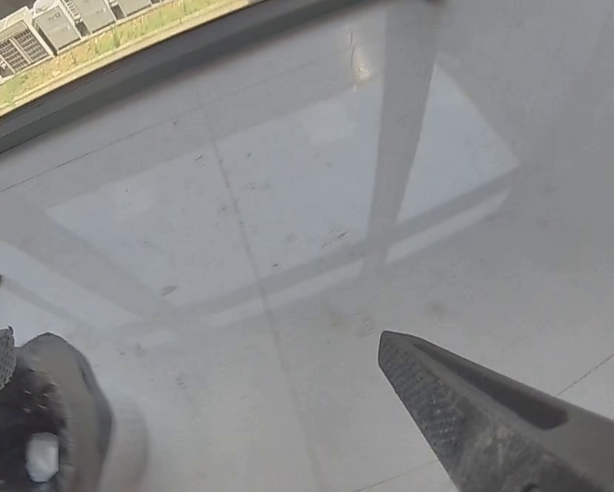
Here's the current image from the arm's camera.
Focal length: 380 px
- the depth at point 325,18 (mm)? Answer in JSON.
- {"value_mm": 751}
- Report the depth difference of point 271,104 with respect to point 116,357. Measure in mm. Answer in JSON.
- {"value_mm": 107}
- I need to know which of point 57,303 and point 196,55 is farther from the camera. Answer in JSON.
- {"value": "point 196,55"}
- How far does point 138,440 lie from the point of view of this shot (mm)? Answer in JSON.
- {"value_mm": 557}
